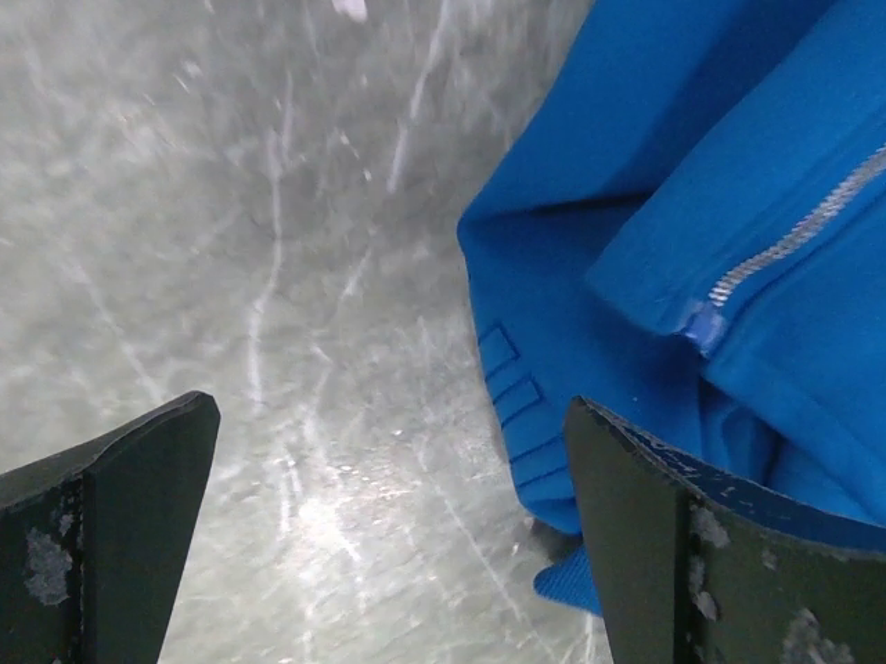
Please say distance from gripper finger tip until the zipper teeth. Report lengths in inches.
Roughly 4.8 inches
